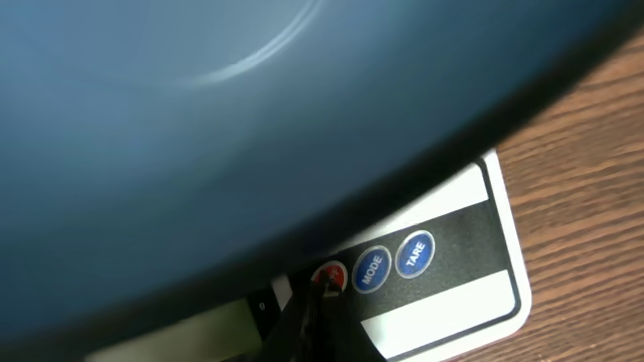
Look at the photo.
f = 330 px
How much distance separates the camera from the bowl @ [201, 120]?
The bowl @ [201, 120] lies at roughly 107 mm from the camera.
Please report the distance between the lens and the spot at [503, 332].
The depth at the spot at [503, 332] is 107 mm.
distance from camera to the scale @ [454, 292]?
The camera is separated from the scale @ [454, 292] by 104 mm.
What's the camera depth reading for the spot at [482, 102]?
From the viewpoint of this photo, the spot at [482, 102] is 116 mm away.
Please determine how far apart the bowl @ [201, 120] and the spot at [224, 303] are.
A straight line from the bowl @ [201, 120] to the spot at [224, 303] would be 58 mm long.
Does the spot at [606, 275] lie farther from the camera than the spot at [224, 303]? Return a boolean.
True
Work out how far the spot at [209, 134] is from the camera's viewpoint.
The estimated depth of the spot at [209, 134] from the camera is 106 mm.
